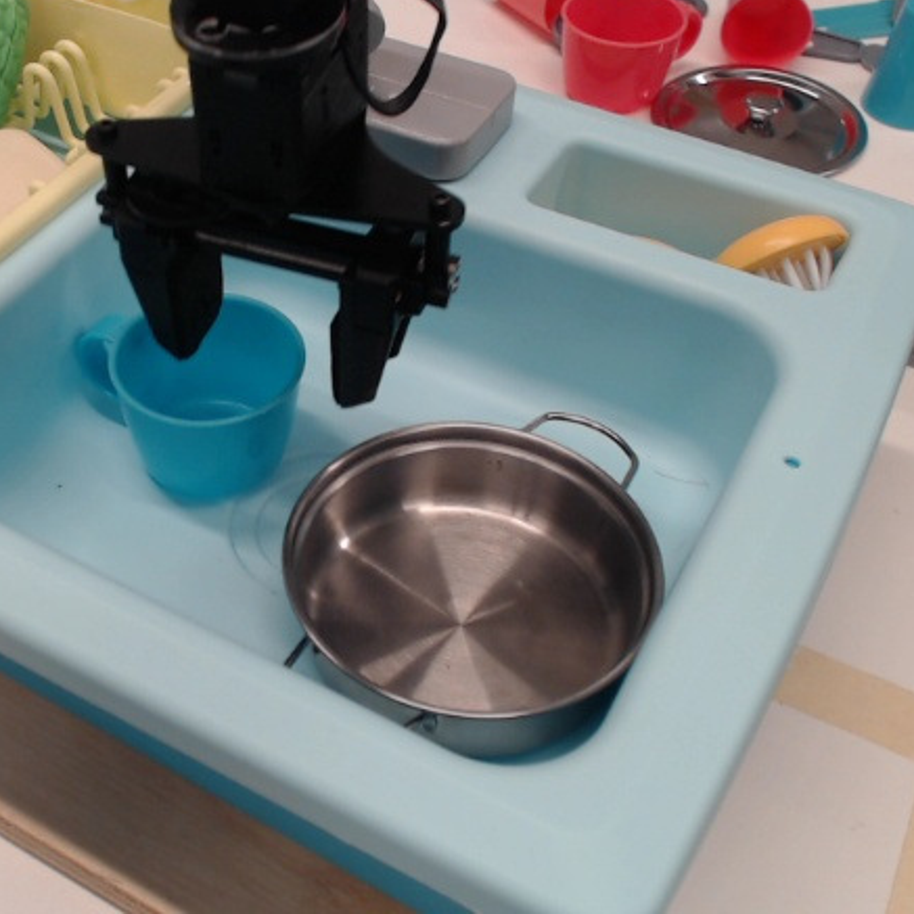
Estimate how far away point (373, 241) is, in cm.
31.7
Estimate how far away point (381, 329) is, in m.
0.324
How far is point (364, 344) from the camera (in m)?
0.330
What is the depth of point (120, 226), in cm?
33.6
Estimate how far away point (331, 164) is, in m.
0.322
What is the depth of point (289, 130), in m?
0.296
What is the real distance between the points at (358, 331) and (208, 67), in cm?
7.7
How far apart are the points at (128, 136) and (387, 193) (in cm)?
7.2
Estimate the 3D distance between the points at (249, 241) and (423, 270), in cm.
4.8
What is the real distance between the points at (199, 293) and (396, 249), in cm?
7.5
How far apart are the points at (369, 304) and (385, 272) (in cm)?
1.0
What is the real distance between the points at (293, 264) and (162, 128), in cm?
5.0
